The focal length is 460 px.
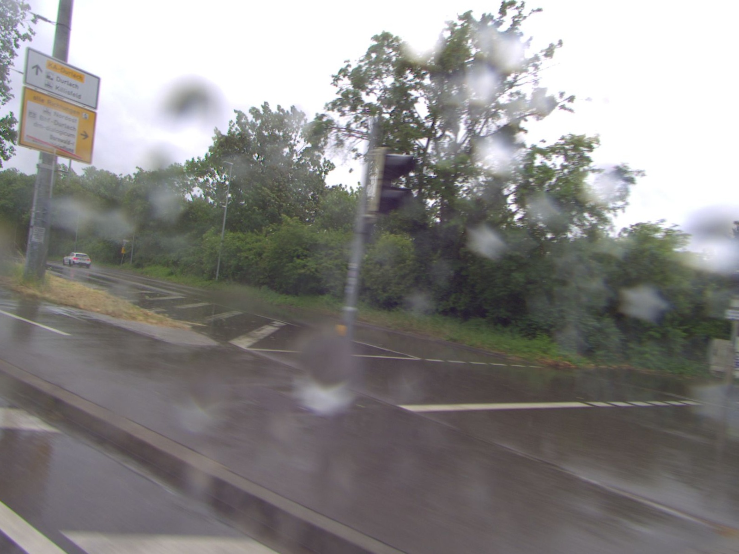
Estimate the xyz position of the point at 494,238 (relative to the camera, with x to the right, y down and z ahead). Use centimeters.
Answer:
(452, -134, 1665)

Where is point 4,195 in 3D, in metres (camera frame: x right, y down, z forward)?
(-10.33, -2.21, 12.74)

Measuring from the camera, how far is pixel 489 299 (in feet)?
59.0

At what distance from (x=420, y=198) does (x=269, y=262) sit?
10.6 metres

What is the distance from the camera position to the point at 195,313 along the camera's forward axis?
14745 millimetres

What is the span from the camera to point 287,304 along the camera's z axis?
77.7 feet

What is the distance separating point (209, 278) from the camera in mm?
33802

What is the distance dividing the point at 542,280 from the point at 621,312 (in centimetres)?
453

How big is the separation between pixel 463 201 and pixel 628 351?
7631 mm

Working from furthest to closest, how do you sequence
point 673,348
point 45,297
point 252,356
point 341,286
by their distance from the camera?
point 341,286 > point 673,348 > point 45,297 > point 252,356

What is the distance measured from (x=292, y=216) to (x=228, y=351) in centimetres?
2973

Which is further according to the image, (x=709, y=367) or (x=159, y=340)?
(x=709, y=367)

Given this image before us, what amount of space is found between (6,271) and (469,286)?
17.4 m

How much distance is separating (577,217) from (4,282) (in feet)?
57.4

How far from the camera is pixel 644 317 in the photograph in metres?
16.5

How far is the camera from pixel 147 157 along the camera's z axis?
14694 millimetres

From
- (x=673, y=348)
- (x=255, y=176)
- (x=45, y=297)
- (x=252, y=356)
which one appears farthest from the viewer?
(x=255, y=176)

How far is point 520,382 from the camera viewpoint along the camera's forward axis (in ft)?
53.8

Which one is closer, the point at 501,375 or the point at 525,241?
the point at 501,375

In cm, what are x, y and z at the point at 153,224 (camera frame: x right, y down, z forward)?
(-2326, -541, 4869)

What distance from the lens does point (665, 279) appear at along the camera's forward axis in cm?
1508

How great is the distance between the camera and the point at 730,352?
50.7 feet

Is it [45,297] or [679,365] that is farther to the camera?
[679,365]
